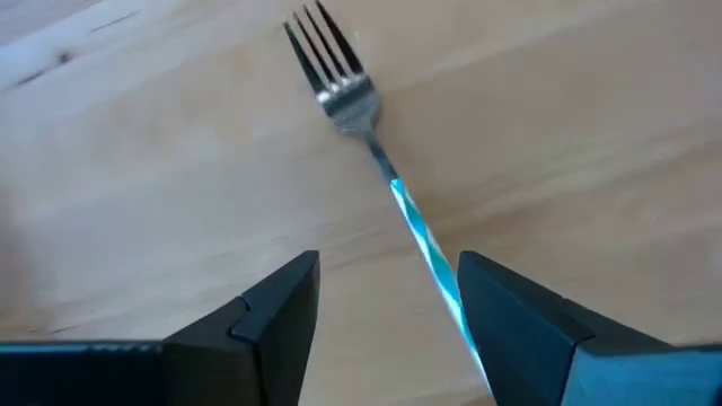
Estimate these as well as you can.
Aiming the end effector at the silver fork at pixel (337, 91) requires, in the camera image, a move up.
The horizontal offset in the image from the tool tip to the silver fork at pixel (337, 91) is two centimetres to the left.
